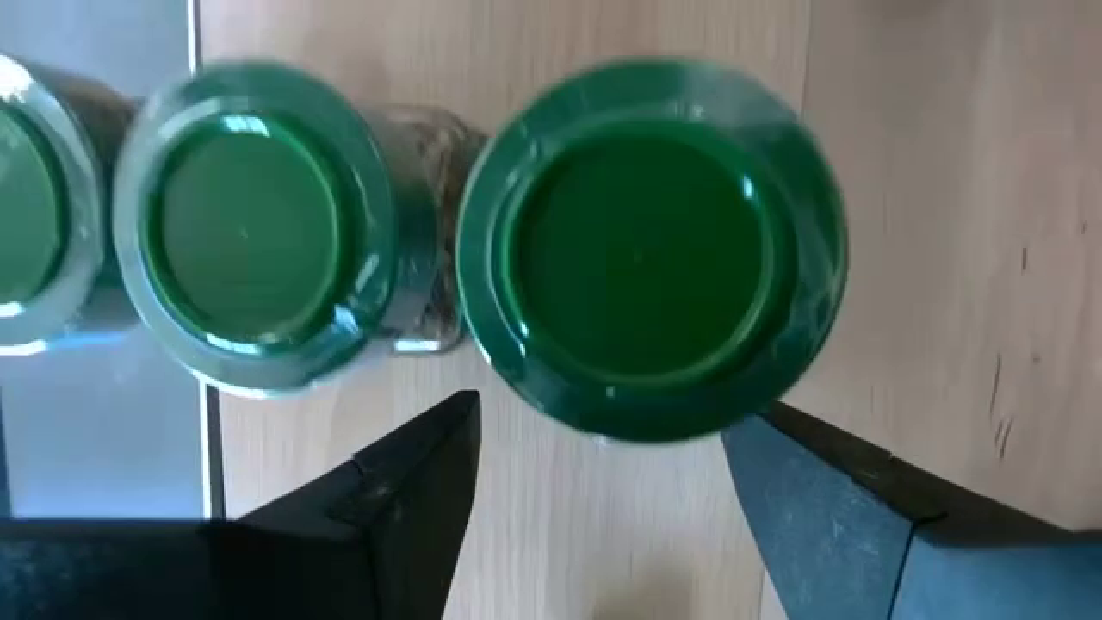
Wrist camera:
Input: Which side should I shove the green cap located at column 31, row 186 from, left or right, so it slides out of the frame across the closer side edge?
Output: Right.
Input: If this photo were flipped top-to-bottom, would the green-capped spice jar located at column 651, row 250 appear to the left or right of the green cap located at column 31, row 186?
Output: Right.
